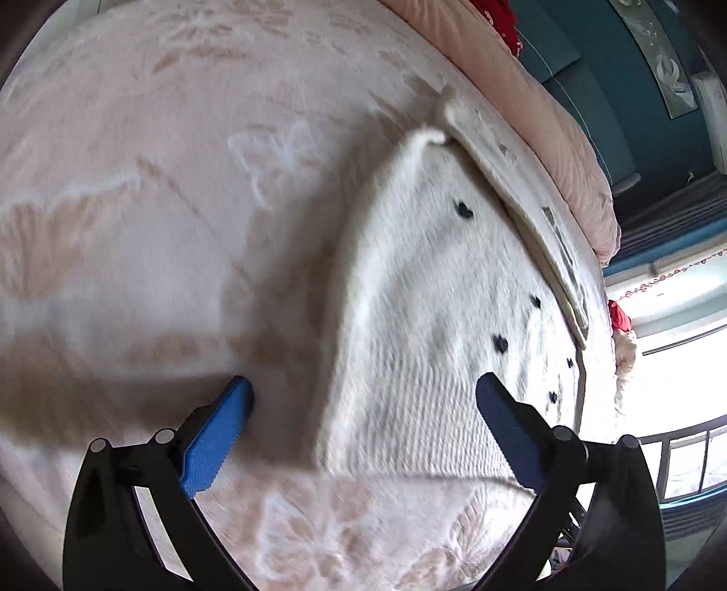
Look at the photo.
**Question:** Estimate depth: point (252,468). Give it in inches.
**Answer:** 3.8in

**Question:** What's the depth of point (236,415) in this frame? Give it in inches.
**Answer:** 3.6in

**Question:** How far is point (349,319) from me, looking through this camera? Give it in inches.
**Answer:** 5.0in

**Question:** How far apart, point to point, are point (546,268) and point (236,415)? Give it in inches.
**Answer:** 16.1in

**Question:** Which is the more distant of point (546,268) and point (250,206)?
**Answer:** point (546,268)

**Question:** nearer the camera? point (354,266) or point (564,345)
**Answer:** point (354,266)

